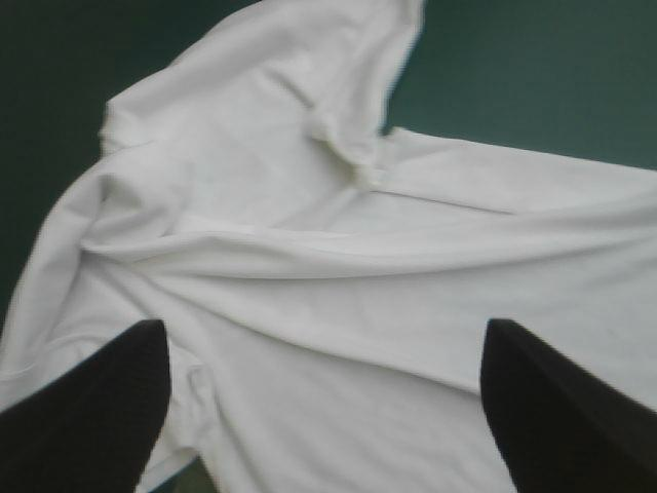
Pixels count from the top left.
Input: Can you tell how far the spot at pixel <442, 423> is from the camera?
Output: 347 mm
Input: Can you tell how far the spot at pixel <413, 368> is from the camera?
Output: 356 mm
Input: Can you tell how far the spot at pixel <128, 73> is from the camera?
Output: 436 mm
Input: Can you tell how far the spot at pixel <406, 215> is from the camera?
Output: 387 mm
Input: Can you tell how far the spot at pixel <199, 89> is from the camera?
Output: 416 mm
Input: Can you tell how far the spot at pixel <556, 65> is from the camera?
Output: 421 mm
